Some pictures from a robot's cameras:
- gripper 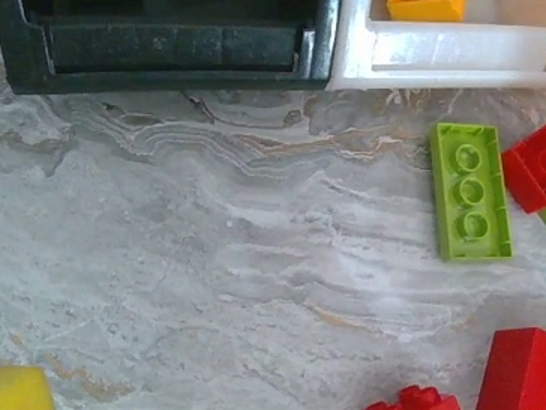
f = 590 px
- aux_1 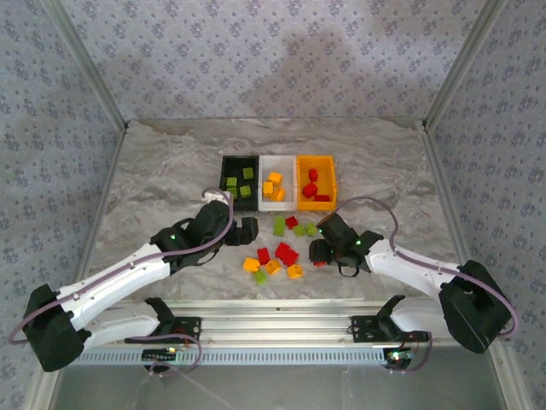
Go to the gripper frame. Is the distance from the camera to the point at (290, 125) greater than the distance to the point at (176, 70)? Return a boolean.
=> True
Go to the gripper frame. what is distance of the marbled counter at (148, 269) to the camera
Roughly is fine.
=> 24 centimetres, roughly.
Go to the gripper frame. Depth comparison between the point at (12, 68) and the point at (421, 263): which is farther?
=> The farther one is the point at (421, 263).
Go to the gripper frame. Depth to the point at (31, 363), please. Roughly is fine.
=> I'd estimate 22 centimetres.
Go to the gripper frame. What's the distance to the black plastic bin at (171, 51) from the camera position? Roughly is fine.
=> Maybe 22 centimetres.
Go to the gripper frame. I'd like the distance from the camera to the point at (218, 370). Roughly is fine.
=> Looks like 24 centimetres.
